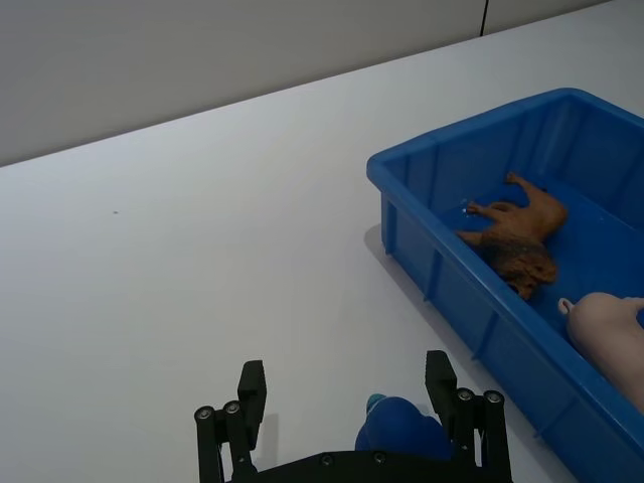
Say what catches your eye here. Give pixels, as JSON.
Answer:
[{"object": "blue doll", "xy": [399, 432]}]

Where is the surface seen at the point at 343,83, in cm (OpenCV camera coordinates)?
(2.3, -17.5, 45.4)

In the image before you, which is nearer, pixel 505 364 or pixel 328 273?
pixel 505 364

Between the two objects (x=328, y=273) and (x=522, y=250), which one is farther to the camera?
(x=328, y=273)

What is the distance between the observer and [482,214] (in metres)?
0.26

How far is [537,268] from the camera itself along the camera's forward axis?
0.737ft

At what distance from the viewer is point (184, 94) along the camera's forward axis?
1.380ft

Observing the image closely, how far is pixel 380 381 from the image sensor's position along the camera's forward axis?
0.22m

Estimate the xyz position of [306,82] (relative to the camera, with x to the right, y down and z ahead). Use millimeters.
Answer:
(-21, -184, 473)

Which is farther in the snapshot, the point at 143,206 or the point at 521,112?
the point at 143,206

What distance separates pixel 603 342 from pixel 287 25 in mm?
401

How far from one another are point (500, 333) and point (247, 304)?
15.0 centimetres

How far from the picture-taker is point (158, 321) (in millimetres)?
247

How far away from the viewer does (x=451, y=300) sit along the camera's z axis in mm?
222

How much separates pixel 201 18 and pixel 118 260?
0.25 metres

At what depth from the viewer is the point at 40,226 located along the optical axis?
305mm

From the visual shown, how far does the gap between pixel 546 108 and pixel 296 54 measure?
281mm

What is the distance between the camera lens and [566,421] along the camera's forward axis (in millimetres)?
167
